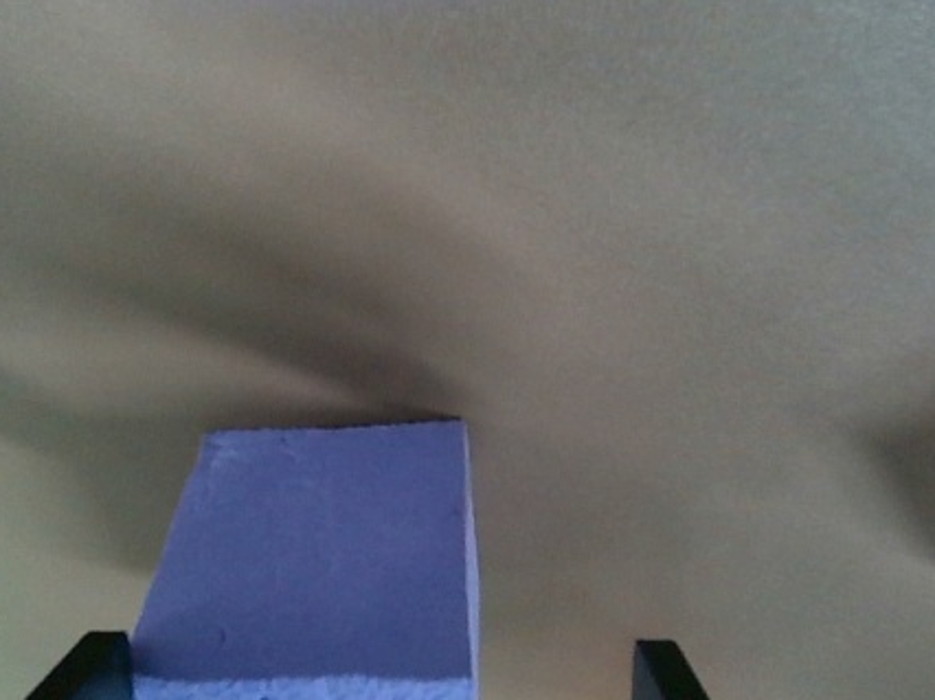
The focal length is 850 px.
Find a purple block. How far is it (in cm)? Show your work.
Position in the image: (306, 639)
Edges: (134, 633), (476, 623)
Size in pixels = √((476 − 134)² + (633 − 623)²) = 342 px
Actual size ≈ 6.1 cm
Distance from the camera = focal length × actual size ÷ size in pixels = 850 × 6.1 ÷ 342 = 15.2 cm
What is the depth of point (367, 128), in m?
0.14
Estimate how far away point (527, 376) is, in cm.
17.9
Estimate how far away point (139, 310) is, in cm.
16.9
